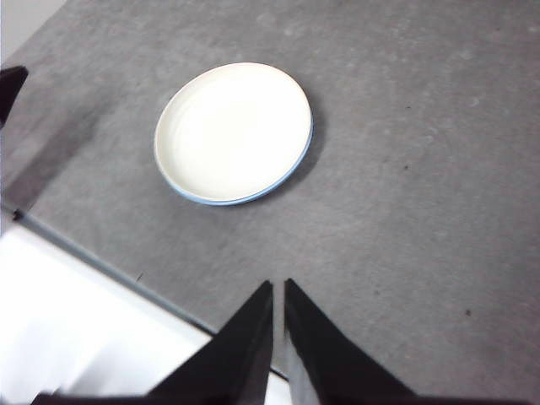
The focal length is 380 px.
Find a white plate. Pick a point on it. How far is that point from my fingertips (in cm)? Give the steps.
Where the fingertips would meet: pixel (279, 292), depth ≈ 12.3 cm
White plate: pixel (233, 130), depth ≈ 50.7 cm
Forward = object depth − fingertip depth = 50.7 − 12.3 = 38.4 cm
Right of the fingertips ≈ -5.9 cm
Down from the fingertips ≈ -12.4 cm
Distance = √(forward² + right² + down²) = √(38.4² + (-5.9)² + (-12.4)²) = 40.8 cm
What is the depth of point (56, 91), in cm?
65.0
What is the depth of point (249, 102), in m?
0.523
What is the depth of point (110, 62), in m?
0.653
